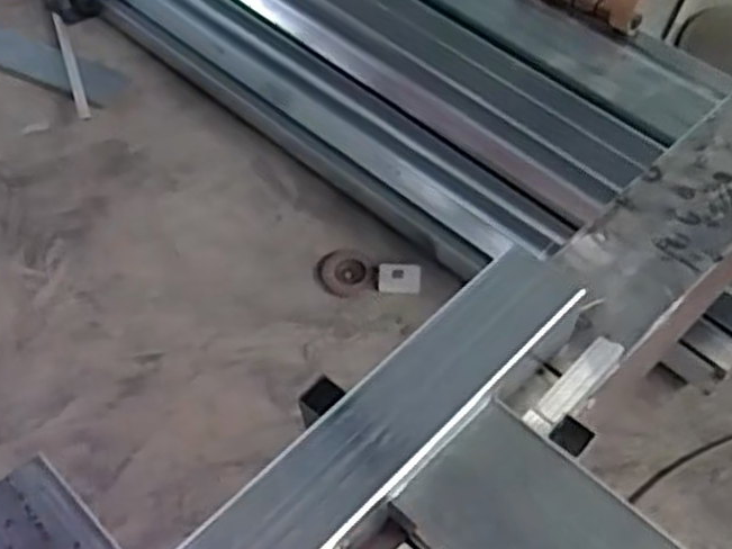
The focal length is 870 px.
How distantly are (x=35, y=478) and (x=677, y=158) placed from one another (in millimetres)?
471

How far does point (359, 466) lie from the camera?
41.0 cm

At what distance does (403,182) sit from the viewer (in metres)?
1.687

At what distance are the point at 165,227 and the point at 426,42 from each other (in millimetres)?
675

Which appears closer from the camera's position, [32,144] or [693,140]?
[693,140]

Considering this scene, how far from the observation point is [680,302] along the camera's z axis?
52.8 cm

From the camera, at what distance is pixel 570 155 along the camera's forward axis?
165.1 cm

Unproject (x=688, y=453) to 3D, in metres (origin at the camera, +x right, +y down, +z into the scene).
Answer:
(0.497, 0.277, 1.351)

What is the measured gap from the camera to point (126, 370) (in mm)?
1431

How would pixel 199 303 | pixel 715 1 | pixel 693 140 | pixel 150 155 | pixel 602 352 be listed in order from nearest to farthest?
pixel 602 352 < pixel 693 140 < pixel 199 303 < pixel 150 155 < pixel 715 1

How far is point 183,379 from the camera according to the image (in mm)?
1426

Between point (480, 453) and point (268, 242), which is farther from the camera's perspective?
point (268, 242)

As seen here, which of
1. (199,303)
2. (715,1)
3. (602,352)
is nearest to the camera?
(602,352)

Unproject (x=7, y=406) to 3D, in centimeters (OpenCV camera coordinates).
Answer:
(-57.0, 21.0, 137.0)

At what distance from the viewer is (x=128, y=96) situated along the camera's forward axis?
185.0 cm

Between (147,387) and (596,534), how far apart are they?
111.2 centimetres

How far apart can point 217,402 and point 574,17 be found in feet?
3.631

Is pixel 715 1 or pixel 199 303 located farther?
pixel 715 1

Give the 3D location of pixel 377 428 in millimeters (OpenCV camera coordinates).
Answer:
(5, 74, 420)

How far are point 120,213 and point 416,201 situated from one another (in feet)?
1.848

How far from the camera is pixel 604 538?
0.406 m

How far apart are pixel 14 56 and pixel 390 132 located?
0.852m

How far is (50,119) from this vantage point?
1.811m
